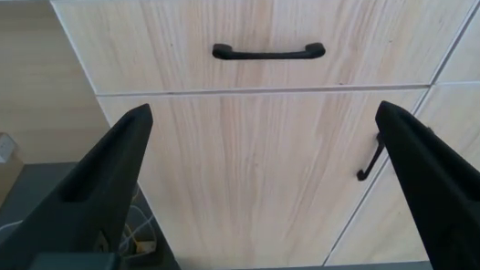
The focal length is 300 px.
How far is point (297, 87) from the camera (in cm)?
39.7
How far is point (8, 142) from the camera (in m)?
1.123
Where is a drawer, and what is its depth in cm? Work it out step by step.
Pixel: (268, 70)
Edges: (76, 48), (456, 34)
Span in the image = √((456 - 76)² + (48 - 34)²) = 380 px
Actual span ≈ 43.4 cm
Depth = focal length · actual span / span in the image = 300 · 43.4 / 380 = 34.3 cm
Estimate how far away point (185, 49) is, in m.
0.336
